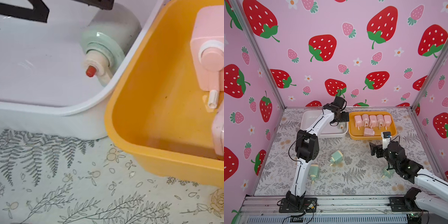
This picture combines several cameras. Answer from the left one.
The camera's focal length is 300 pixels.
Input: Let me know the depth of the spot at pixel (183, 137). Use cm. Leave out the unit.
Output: 34.1
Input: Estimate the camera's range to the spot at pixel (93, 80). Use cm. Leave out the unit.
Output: 46.0
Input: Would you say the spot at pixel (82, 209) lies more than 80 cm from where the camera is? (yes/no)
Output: no
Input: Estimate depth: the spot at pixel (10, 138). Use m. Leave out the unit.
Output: 0.447
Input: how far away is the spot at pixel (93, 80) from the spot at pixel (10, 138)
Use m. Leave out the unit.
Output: 0.122
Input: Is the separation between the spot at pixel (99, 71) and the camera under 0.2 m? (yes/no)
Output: no
